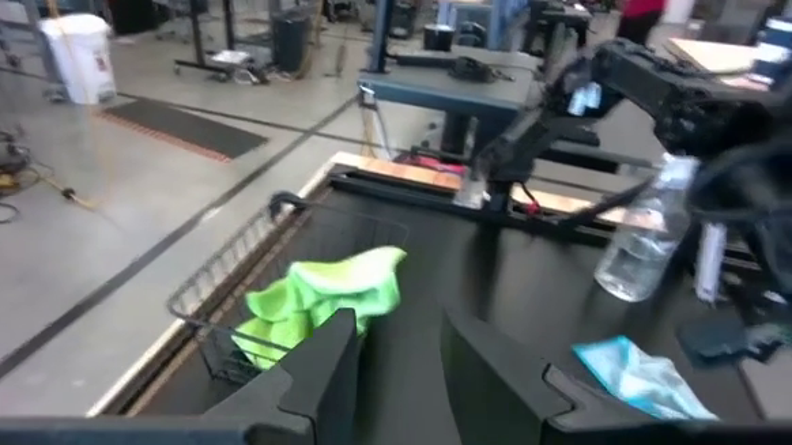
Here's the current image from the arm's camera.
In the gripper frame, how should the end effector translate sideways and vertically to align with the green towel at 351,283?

Left by 22 millimeters and down by 160 millimeters

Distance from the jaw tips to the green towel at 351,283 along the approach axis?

Around 378 millimeters

